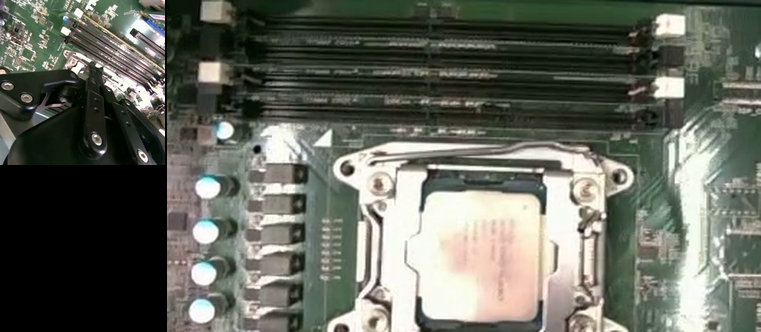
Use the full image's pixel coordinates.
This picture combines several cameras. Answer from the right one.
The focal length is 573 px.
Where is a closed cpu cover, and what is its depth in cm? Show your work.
Pixel: (375, 246)
Edge pixels: (360, 252), (603, 256)
Apparent size = √((603 - 360)² + (256 - 252)²) = 243 px
Physical size ≈ 8.1 cm
Distance = focal length · physical size / apparent size = 573 · 8.1 / 243 = 19.1 cm
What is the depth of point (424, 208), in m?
0.192
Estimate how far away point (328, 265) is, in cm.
19.6
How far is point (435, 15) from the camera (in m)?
0.199
